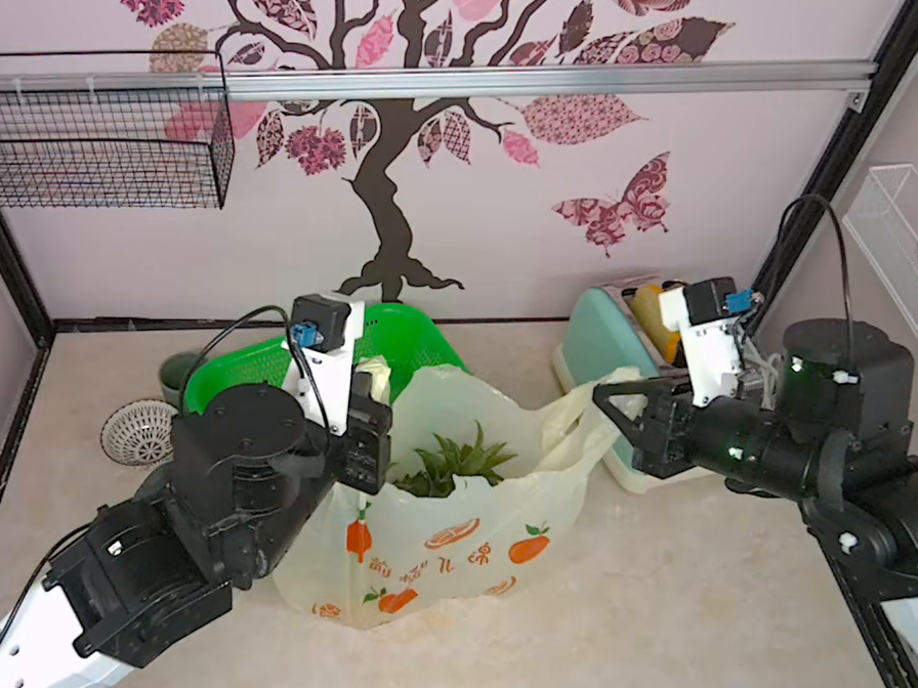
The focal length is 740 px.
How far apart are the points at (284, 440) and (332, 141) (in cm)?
73.8
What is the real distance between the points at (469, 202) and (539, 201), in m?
0.104
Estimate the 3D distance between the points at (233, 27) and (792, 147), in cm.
78.2
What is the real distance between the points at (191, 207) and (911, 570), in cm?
76.7
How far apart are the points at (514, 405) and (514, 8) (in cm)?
49.9
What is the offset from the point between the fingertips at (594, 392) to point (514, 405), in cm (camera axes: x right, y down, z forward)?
-4.5, 1.4, 11.6
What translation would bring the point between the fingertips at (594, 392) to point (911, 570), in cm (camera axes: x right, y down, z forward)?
10.9, 10.1, -22.3
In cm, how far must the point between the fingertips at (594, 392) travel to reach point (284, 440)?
34.6
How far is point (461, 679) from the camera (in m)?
0.870
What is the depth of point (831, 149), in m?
1.021
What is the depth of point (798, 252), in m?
1.135
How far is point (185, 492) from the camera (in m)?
0.426
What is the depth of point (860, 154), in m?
1.002
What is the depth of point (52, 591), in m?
0.420
